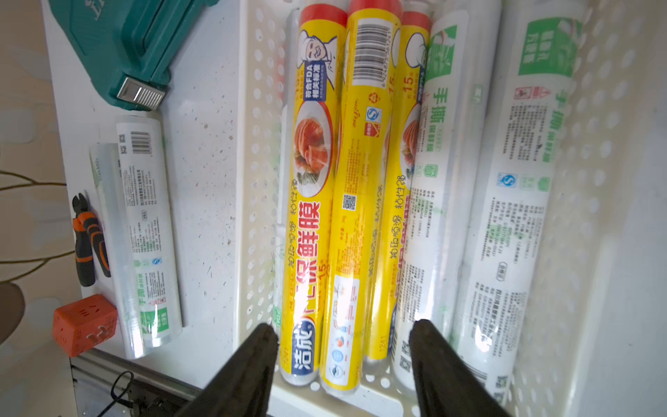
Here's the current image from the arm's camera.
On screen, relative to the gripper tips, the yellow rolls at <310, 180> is higher.
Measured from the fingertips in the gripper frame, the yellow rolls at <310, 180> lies 22mm left, 20mm up and 114mm forward.
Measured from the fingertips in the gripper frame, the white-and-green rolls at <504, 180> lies 120mm right, 28mm up and 95mm forward.
